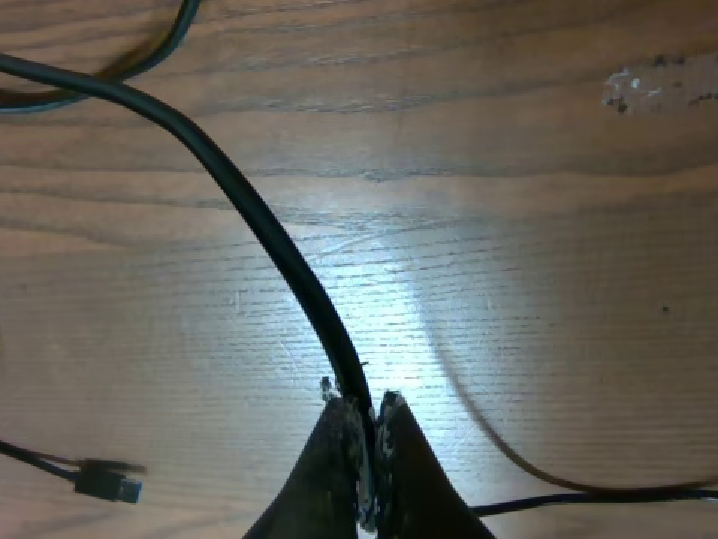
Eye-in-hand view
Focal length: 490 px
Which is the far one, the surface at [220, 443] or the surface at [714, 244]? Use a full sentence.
Between the surface at [220, 443] and the surface at [714, 244], the object deeper in the scene is the surface at [220, 443].
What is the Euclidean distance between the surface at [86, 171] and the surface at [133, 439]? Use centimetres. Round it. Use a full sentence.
Measured point to point, the surface at [86, 171] and the surface at [133, 439] are 16 centimeters apart.
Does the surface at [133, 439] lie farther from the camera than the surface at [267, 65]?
yes
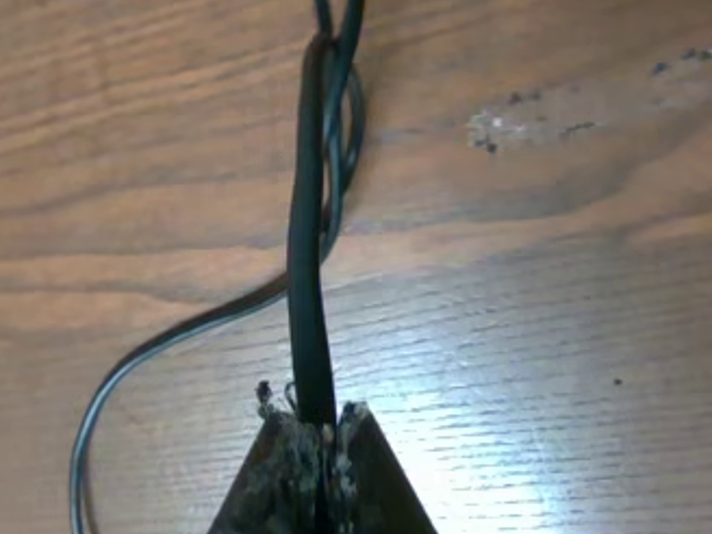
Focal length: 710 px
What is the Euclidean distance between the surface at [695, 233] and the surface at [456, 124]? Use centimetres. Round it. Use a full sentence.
Measured point to point, the surface at [695, 233] and the surface at [456, 124] are 8 centimeters apart.
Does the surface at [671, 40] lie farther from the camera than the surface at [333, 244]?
no
